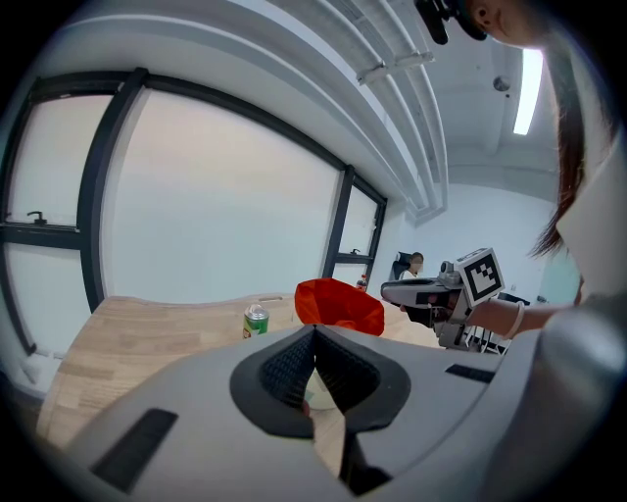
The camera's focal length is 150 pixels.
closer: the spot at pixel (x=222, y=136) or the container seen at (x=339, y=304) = container seen at (x=339, y=304)
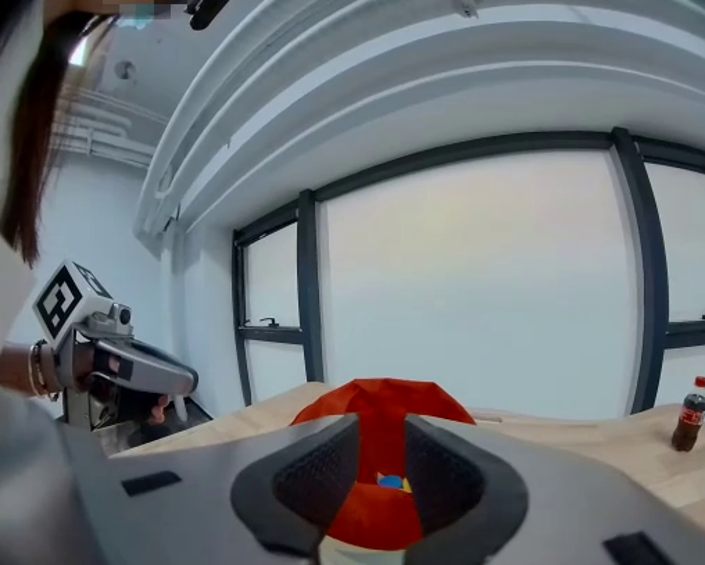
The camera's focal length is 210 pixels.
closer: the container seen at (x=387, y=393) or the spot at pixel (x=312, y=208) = container seen at (x=387, y=393)
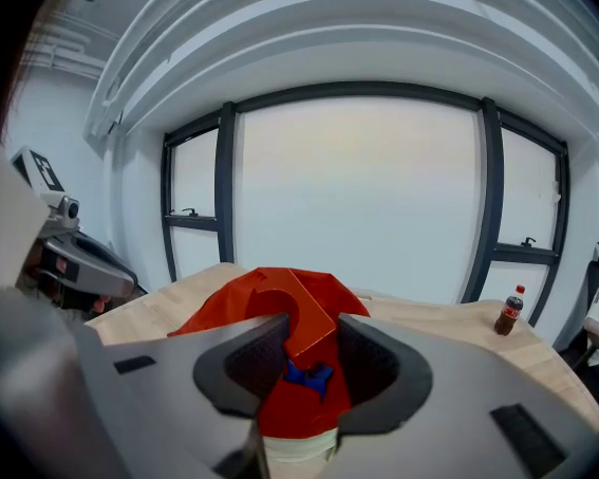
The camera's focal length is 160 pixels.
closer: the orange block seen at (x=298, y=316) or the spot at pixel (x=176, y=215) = orange block seen at (x=298, y=316)
